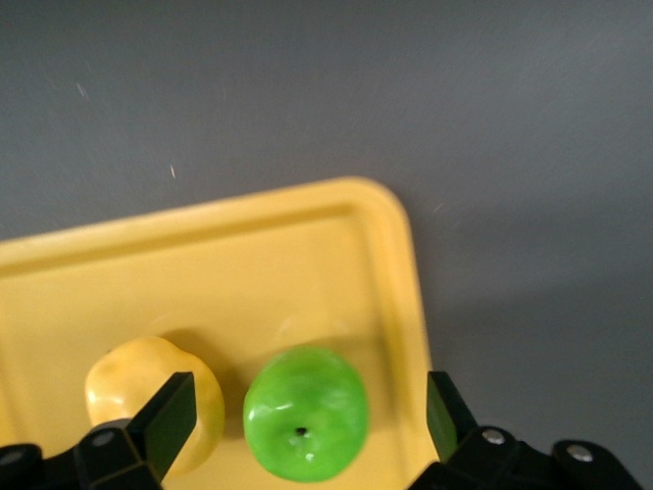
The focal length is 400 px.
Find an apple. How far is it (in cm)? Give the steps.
Position in the image: (304, 410)
Opposite edges: (244, 413), (368, 413)
Span in pixels = 368 − 244 = 124 px
Real span ≈ 7.2 cm
Depth = focal length × real span / span in pixels = 400 × 7.2 / 124 = 23.2 cm
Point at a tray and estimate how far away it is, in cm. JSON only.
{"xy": [241, 280], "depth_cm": 27.2}
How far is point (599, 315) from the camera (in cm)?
27.9
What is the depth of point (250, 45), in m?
0.254
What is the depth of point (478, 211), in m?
0.268
